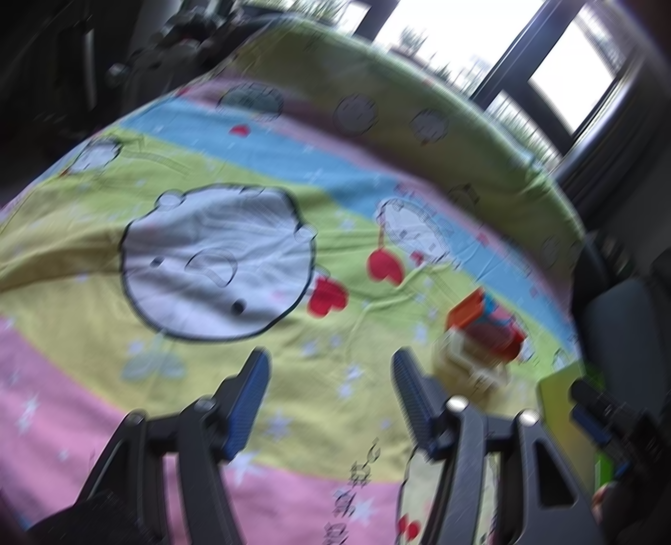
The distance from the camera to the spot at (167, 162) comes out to 19.6 centimetres.
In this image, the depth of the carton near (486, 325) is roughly 19.7 centimetres.
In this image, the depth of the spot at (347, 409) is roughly 15.3 centimetres.
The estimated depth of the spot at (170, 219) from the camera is 15.7 centimetres.
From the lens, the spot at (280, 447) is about 12.4 centimetres away.
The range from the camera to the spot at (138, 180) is 17.0 centimetres.
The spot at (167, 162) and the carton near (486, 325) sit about 33.8 centimetres from each other.
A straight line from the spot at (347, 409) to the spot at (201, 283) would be 12.6 centimetres long.
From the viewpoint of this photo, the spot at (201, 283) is 15.7 centimetres away.
